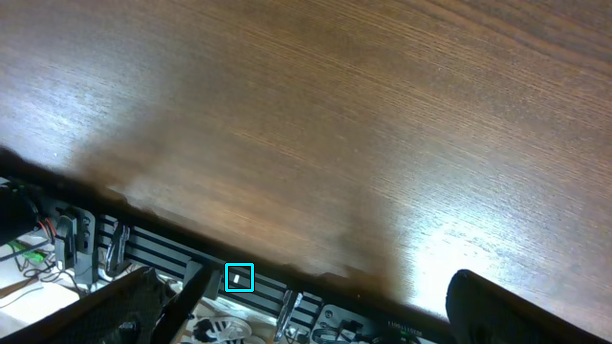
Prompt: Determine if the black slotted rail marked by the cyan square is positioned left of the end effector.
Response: yes

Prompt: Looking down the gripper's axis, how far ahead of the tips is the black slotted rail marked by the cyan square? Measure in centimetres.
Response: about 22.3 cm

